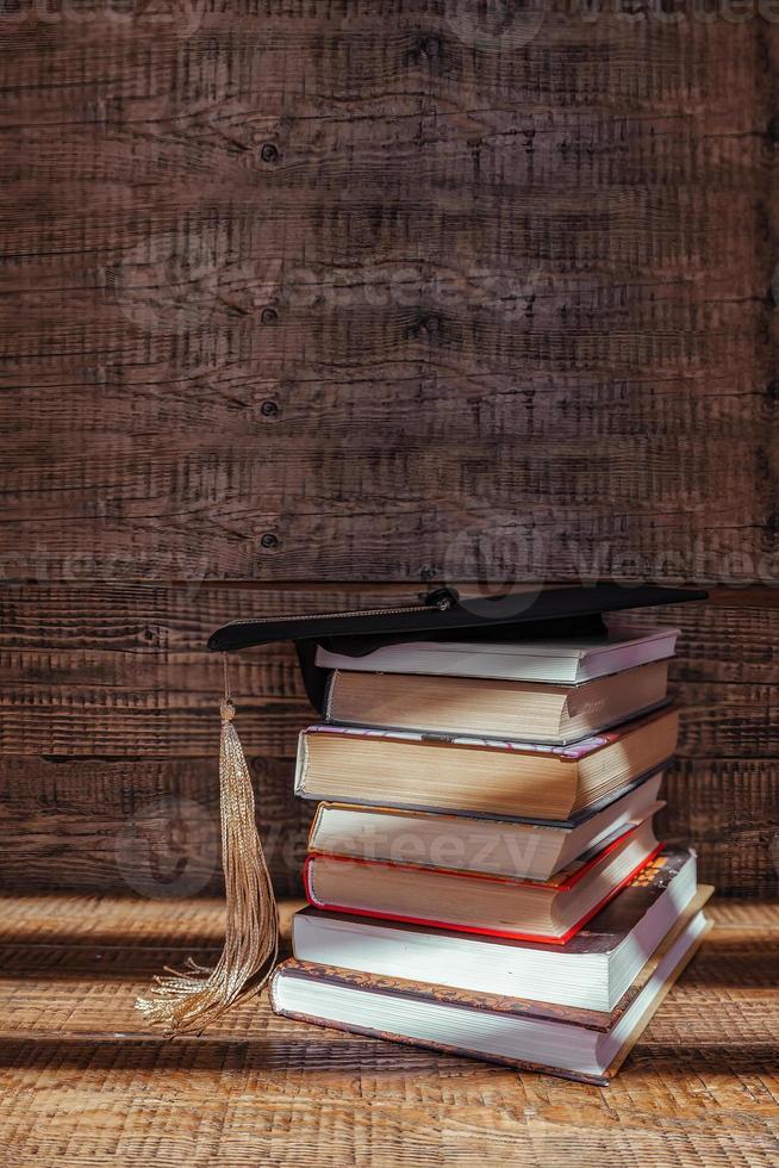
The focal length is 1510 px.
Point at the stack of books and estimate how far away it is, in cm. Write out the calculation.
Position in the image: (493, 851)
Edge pixels: (465, 1051), (522, 644)
Size in pixels = √((522 - 465)² + (1051 - 644)²) = 411 px
Real size ≈ 23.0 cm
Distance = focal length × real size / size in pixels = 1510 × 23.0 / 411 = 84.5 cm
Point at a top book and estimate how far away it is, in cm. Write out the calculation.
Position in the image: (516, 657)
Edge pixels: (319, 664), (673, 650)
Size in pixels = √((673 - 319)² + (664 - 650)²) = 354 px
Real size ≈ 20.0 cm
Distance = focal length × real size / size in pixels = 1510 × 20.0 / 354 = 85.3 cm
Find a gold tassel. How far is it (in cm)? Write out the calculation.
Position in the image: (243, 906)
Edge pixels: (207, 1024), (225, 656)
Size in pixels = √((225 - 207)² + (1024 - 656)²) = 368 px
Real size ≈ 21.8 cm
Distance = focal length × real size / size in pixels = 1510 × 21.8 / 368 = 89.5 cm
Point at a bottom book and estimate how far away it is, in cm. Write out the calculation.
Position in the image: (488, 1011)
Edge pixels: (274, 1011), (656, 1007)
Size in pixels = √((656 - 274)² + (1011 - 1007)²) = 382 px
Real size ≈ 20.8 cm
Distance = focal length × real size / size in pixels = 1510 × 20.8 / 382 = 82.2 cm
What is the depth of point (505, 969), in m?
0.813
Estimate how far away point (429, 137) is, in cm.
106.0
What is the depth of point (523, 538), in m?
1.060
